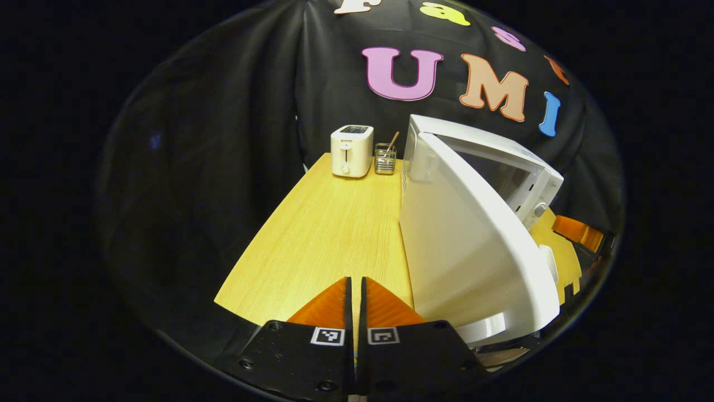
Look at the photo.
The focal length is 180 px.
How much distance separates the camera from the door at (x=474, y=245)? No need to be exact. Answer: Its depth is about 12 cm.
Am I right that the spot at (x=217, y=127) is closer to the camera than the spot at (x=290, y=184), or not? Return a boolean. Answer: true
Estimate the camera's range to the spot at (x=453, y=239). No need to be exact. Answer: Looks like 16 cm.
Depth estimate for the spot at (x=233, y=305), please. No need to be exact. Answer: 22 cm or so.
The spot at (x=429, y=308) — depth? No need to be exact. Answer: 18 cm from the camera.
